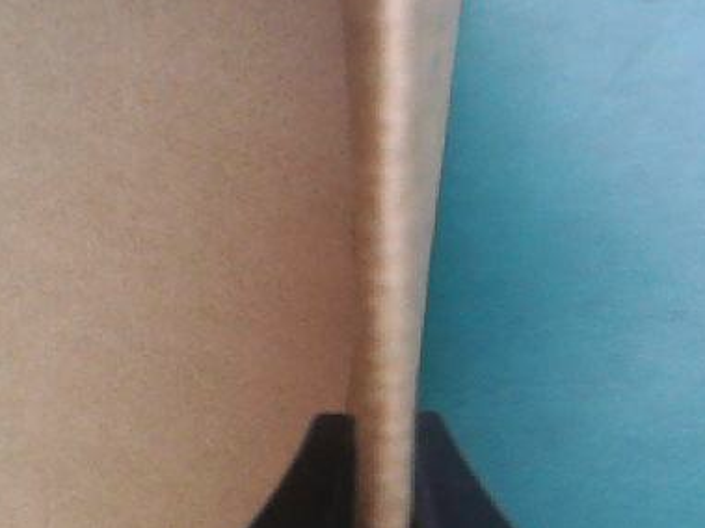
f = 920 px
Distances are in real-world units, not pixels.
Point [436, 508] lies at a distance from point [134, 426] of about 5 inches.
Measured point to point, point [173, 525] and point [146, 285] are 2 inches apart.
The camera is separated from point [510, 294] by 8 inches.
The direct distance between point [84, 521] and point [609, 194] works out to 6 inches.
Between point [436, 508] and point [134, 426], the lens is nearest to point [436, 508].
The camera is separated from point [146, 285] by 8 inches.
